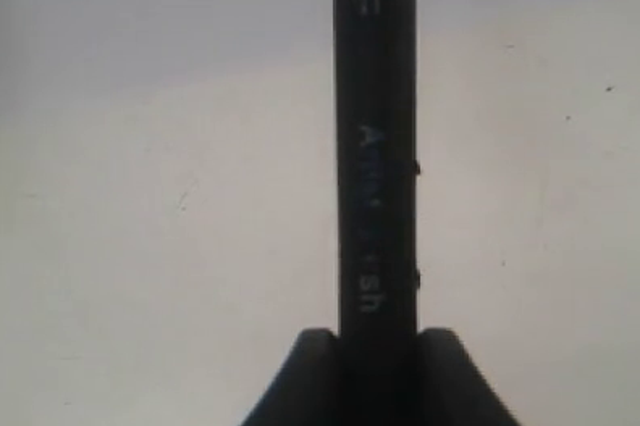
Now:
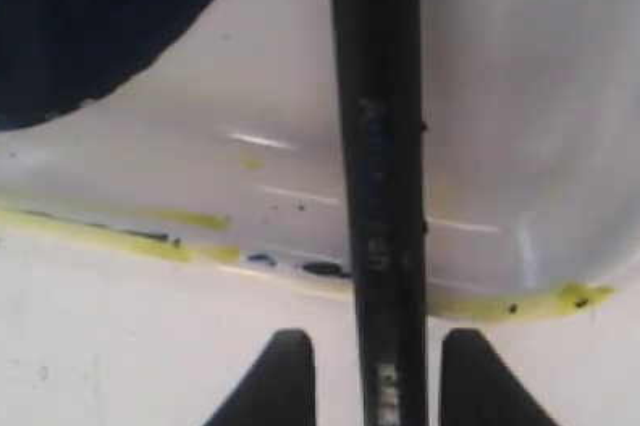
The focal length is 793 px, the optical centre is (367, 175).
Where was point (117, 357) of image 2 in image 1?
out of view
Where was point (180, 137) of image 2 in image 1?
out of view
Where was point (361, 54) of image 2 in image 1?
moved
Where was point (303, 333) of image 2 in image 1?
on the gripper
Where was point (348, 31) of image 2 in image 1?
moved
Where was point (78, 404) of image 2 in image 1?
out of view
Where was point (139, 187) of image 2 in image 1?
out of view
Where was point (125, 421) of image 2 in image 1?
out of view
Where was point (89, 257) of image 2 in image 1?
out of view
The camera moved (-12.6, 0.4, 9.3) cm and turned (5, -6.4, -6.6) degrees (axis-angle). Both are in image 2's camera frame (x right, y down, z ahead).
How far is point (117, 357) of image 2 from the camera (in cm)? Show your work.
Same point in image 1: out of view, so can't triangulate
Depth ≈ 15.0 cm
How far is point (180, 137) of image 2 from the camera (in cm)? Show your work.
Same point in image 1: out of view, so can't triangulate
Depth ≈ 13.0 cm
